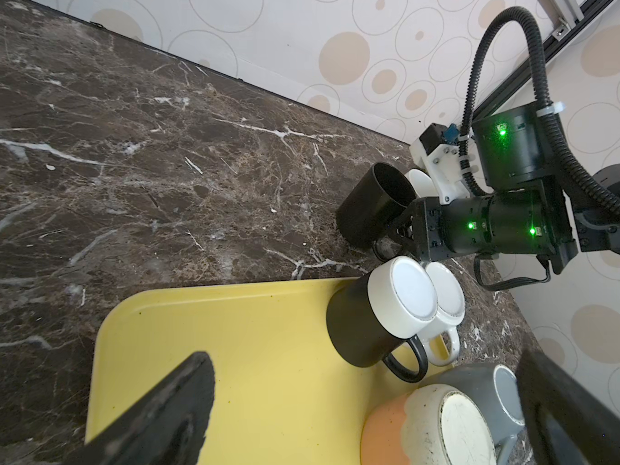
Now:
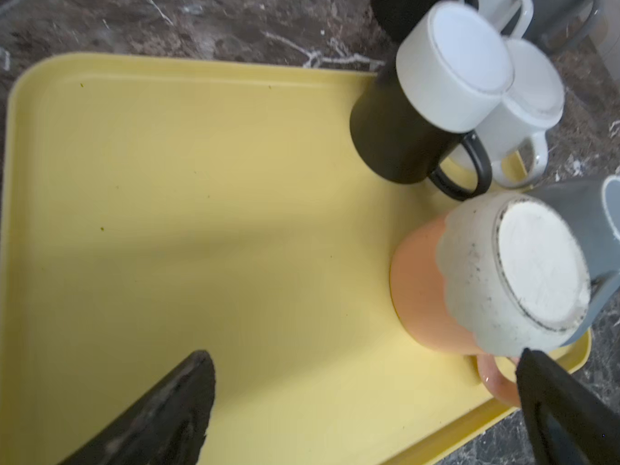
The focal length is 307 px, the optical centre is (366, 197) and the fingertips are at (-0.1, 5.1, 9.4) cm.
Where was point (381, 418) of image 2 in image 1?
out of view
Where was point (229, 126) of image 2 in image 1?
[244, 335]
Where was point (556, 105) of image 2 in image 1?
[461, 309]
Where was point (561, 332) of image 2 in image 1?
out of view
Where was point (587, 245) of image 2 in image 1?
[489, 420]
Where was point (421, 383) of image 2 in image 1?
out of view
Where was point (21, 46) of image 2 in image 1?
[94, 283]
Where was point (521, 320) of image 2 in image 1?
out of view
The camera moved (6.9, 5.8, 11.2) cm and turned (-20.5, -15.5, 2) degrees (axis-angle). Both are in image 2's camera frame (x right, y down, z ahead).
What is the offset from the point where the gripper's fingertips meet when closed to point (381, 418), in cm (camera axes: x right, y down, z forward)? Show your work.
In image 1: out of view, so can't triangulate
Depth ≈ 19.3 cm
Right of the camera ≈ 1.0 cm
Down from the camera ≈ 13.0 cm
From the fingertips = (right, down, depth) − fingertips = (1.0, 13.0, 19.3) − (-0.1, 5.1, 9.4) = (1.1, 7.9, 9.9) cm
Between the fingers? no
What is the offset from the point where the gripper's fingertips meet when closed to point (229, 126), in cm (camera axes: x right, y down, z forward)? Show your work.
In image 1: (244, 335)
Lens distortion: small
Without the rotation = (244, 335) rotated by (20.5, 15.5, -2) degrees = (342, 214)
Parallax in x = 342 − 229 = 113 px
Pixels from centre = 342 − 366 = -24 px
Depth = (focal length × move right − pixels from centre × move ahead) / parallax = (307 × 6.9 − (-24) × 11.2) / 113 = (2118.3 − (-268.8)) / 113 = 2387.1 / 113 = 21.1 cm
Right of the camera ≈ -9.4 cm
Down from the camera ≈ -4.6 cm
From the fingertips = (right, down, depth) − fingertips = (-9.4, -4.6, 21.1) − (-0.1, 5.1, 9.4) = (-9.3, -9.7, 11.7) cm
Between the fingers? no
